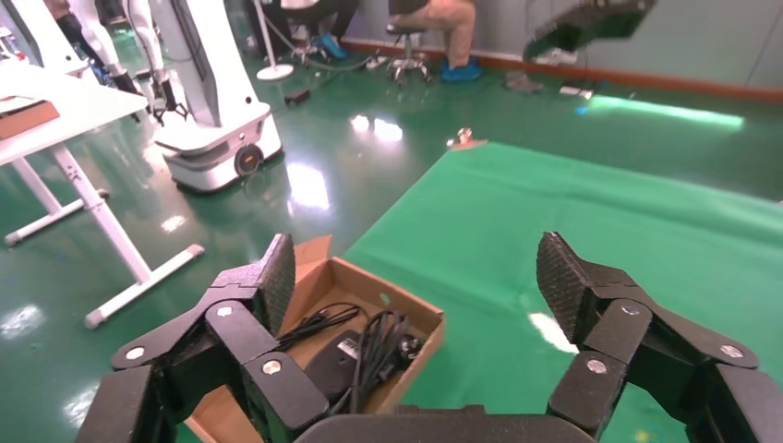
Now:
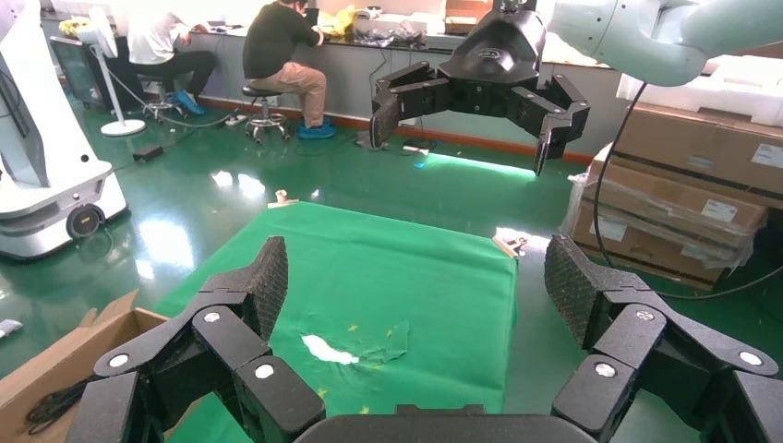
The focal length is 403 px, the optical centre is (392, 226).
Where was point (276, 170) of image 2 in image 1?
[416, 115]
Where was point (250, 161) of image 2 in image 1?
[391, 105]
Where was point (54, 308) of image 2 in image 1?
[226, 238]
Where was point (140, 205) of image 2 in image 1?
[292, 147]
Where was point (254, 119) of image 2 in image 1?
[396, 60]
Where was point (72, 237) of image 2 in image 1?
[238, 175]
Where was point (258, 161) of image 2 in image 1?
[398, 105]
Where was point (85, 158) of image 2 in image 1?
[248, 100]
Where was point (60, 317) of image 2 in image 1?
[230, 247]
